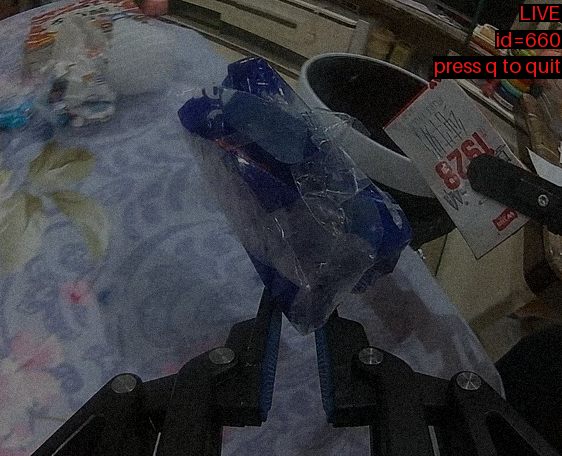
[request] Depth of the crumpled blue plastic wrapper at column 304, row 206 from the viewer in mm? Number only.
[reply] 95
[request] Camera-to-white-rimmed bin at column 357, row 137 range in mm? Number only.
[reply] 224
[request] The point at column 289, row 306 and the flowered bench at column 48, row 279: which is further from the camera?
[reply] flowered bench at column 48, row 279
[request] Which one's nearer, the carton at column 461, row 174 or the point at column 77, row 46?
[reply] carton at column 461, row 174
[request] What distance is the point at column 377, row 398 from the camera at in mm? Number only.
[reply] 66
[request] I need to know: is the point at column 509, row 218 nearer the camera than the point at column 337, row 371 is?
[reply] no
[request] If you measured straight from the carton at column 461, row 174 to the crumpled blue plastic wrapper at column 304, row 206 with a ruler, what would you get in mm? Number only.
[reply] 90
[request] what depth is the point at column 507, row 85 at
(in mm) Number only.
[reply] 832
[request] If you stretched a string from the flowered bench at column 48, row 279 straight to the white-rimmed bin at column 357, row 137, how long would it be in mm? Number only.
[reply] 227
